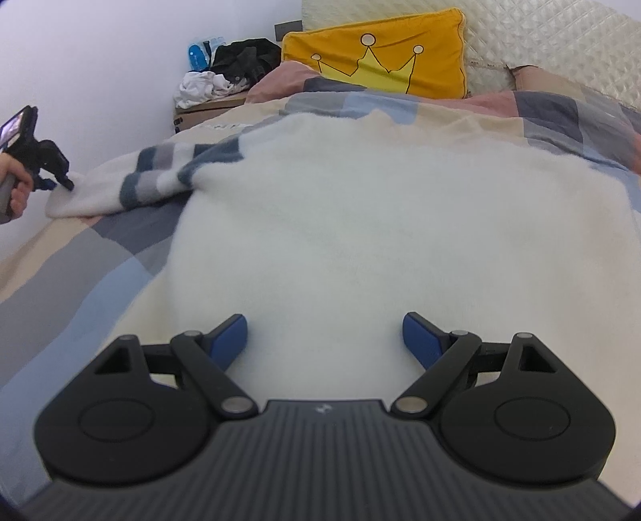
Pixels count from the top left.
The spot at (449, 54) is at a depth of 691 millimeters.
The large white fuzzy sweater at (341, 209) is at a depth of 263 millimeters.
The yellow crown pillow at (385, 60) is at a depth of 752 millimeters.
The patchwork bedcover at (80, 257) is at a depth of 268 millimeters.
The spot at (153, 77) is at a depth of 948 millimeters.
The spot at (226, 335) is at a depth of 106 millimeters.
Looking through the camera, the spot at (125, 443) is about 37 millimeters away.
